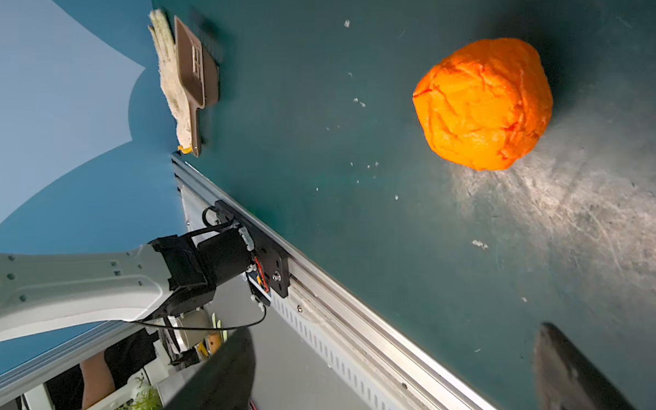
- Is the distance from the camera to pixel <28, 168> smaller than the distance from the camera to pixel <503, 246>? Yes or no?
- no
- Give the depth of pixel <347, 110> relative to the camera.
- approximately 31.9cm
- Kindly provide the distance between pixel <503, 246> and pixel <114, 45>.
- approximately 71.3cm
